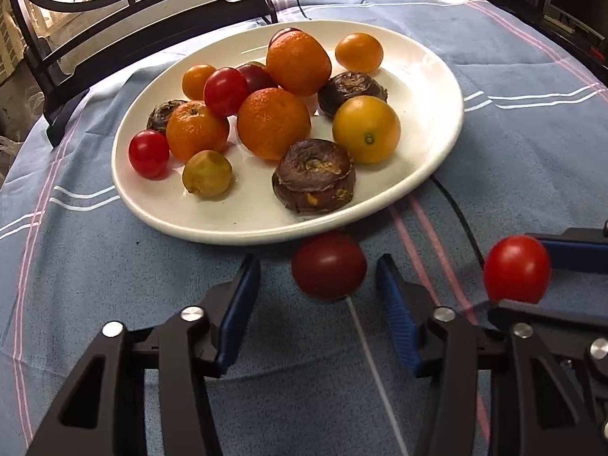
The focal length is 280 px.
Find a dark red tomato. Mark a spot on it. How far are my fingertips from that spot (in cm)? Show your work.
Where the fingertips would meet: at (316, 264), depth ≈ 13.1 cm
Dark red tomato: at (329, 266), depth ≈ 10.8 cm
Ahead = object depth - fingertip depth = 10.8 - 13.1 = -2.3 cm
Right of the fingertips ≈ 0.5 cm
Down from the fingertips ≈ -0.5 cm
Distance = sqrt(ahead^2 + right^2 + down^2) = sqrt((-2.3)^2 + 0.5^2 + (-0.5)^2) = 2.4 cm
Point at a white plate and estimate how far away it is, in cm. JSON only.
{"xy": [439, 129], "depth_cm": 14.5}
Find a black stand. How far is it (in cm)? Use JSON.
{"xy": [162, 29], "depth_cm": 28.0}
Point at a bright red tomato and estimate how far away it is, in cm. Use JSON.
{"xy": [517, 268], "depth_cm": 7.8}
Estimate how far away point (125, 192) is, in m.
0.127
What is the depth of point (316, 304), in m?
0.121
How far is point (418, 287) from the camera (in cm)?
9.2
